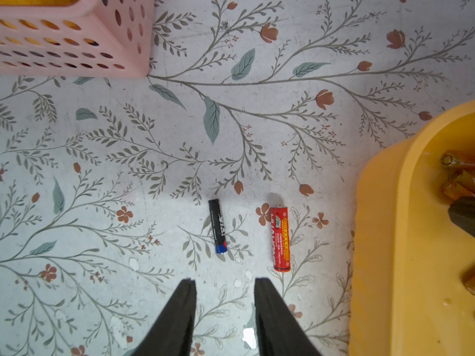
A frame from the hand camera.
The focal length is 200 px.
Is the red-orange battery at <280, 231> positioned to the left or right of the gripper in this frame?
The red-orange battery at <280, 231>? right.
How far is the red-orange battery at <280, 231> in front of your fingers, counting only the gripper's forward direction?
Estimated 6.1 cm.
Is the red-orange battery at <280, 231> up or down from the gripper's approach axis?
Go down.
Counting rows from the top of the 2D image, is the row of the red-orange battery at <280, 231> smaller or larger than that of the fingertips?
The row number is smaller for the red-orange battery at <280, 231>.
